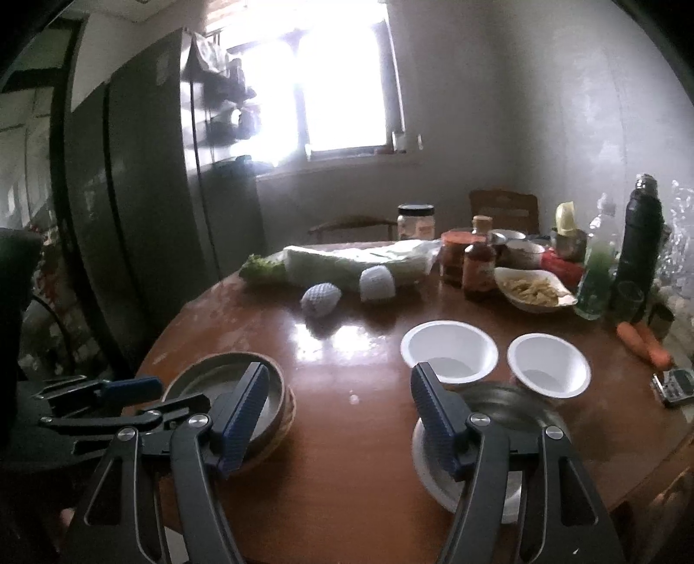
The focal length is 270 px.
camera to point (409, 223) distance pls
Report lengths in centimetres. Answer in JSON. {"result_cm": 63.0}
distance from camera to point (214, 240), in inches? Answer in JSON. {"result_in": 38.2}
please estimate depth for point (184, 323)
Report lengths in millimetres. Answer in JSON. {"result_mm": 462}
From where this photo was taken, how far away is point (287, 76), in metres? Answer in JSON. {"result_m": 1.172}
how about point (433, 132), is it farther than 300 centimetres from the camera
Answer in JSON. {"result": false}
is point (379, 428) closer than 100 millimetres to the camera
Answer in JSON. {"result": false}
